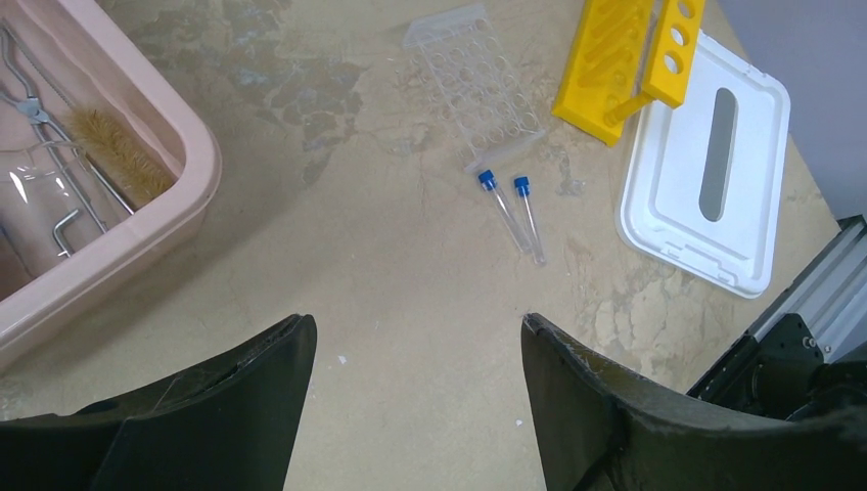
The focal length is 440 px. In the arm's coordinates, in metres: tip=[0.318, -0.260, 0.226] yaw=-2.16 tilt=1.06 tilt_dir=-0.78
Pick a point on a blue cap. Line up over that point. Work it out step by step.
Blue cap: pixel (521, 183)
Going straight down, the gripper lands at: (341, 332)
Offset right in the picture ~ 0.156 m
Offset up in the picture ~ 0.137 m
Picture right, in the arm's axes = (cos(yaw), sin(yaw)) = (cos(-2.16), sin(-2.16)) = (-0.556, -0.831)
Picture up, in the arm's axes = (-sin(yaw), cos(yaw)) = (0.831, -0.556)
Move = offset right * picture right + offset up * picture up = 0.156 * (-0.556, -0.831) + 0.137 * (0.831, -0.556) = (0.027, -0.206) m
New position = tip + move = (0.318, -0.260) + (0.027, -0.206) = (0.345, -0.466) m
Length of the move = sqrt(0.027**2 + (-0.206)**2) = 0.208 m
Already lined up (within 0.02 m)? 0.208 >= 0.02, so no
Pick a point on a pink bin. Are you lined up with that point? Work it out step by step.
Pink bin: pixel (128, 86)
Going straight down, the gripper lands at: (341, 332)
Offset right in the picture ~ -0.119 m
Offset up in the picture ~ 0.107 m
Picture right, in the arm's axes = (cos(yaw), sin(yaw)) = (cos(-2.16), sin(-2.16)) = (-0.556, -0.831)
Picture up, in the arm's axes = (-sin(yaw), cos(yaw)) = (0.831, -0.556)
Move = offset right * picture right + offset up * picture up = -0.119 * (-0.556, -0.831) + 0.107 * (0.831, -0.556) = (0.155, 0.039) m
New position = tip + move = (0.318, -0.260) + (0.155, 0.039) = (0.473, -0.221) m
Length of the move = sqrt(0.155**2 + 0.039**2) = 0.160 m
Lined up (within 0.02 m)? 0.160 >= 0.02, so no
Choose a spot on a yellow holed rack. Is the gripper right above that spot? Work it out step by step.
Yellow holed rack: pixel (597, 102)
Going straight down, the gripper lands at: (341, 332)
Offset right in the picture ~ 0.242 m
Offset up in the picture ~ 0.232 m
Picture right, in the arm's axes = (cos(yaw), sin(yaw)) = (cos(-2.16), sin(-2.16)) = (-0.556, -0.831)
Picture up, in the arm's axes = (-sin(yaw), cos(yaw)) = (0.831, -0.556)
Move = offset right * picture right + offset up * picture up = 0.242 * (-0.556, -0.831) + 0.232 * (0.831, -0.556) = (0.058, -0.330) m
New position = tip + move = (0.318, -0.260) + (0.058, -0.330) = (0.376, -0.590) m
Length of the move = sqrt(0.058**2 + (-0.330)**2) = 0.335 m
Lined up (within 0.02 m)? 0.335 >= 0.02, so no
